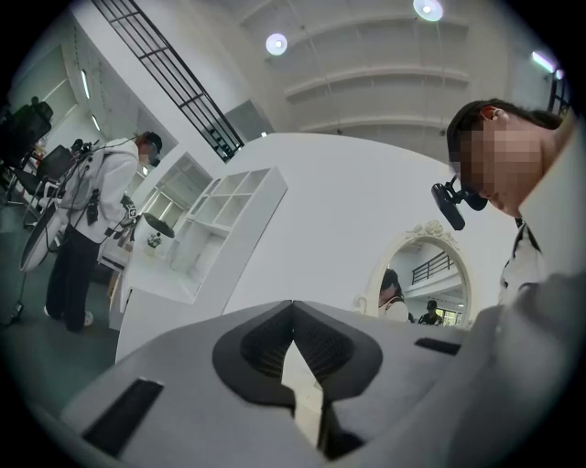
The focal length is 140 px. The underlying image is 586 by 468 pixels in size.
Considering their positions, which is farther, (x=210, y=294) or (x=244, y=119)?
(x=244, y=119)

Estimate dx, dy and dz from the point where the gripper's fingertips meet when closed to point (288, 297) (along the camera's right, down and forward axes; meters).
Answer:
(-0.021, 0.305, 0.615)

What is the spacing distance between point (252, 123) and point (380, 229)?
4738 millimetres

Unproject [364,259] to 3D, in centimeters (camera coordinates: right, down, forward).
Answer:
(38.7, 13.7, 66.9)

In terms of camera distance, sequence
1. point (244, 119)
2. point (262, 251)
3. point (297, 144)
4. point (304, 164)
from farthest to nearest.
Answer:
point (244, 119) > point (297, 144) > point (304, 164) > point (262, 251)

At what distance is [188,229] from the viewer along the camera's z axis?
1.148 meters

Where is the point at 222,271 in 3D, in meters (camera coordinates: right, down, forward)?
(-0.439, 0.245, 0.820)

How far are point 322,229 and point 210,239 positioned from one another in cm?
112.6

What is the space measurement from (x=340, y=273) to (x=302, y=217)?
48.6 cm

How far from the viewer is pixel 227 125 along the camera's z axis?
2.472 metres

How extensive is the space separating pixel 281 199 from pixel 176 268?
119.2 centimetres

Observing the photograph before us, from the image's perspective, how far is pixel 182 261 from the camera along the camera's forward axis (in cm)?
112.0

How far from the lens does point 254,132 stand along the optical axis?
3837mm

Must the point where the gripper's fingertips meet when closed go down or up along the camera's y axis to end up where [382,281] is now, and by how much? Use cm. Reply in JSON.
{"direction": "down", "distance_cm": 15.8}

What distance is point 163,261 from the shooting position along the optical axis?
3.432ft

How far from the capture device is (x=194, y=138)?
6.541 ft

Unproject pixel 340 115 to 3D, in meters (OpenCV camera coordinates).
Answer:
(1.483, -3.578, 3.301)

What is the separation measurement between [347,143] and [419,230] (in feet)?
4.202

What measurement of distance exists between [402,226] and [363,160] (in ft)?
2.417

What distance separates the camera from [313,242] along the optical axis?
2.787ft

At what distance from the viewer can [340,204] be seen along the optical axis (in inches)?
36.32

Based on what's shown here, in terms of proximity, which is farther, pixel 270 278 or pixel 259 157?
pixel 259 157

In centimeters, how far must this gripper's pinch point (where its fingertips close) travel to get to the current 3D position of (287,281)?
71.4

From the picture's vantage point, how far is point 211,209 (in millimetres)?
1314

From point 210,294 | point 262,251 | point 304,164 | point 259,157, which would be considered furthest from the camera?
point 259,157

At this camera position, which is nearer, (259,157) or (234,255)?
(234,255)

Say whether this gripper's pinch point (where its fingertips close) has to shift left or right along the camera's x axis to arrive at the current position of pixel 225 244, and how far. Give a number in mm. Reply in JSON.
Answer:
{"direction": "left", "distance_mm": 417}
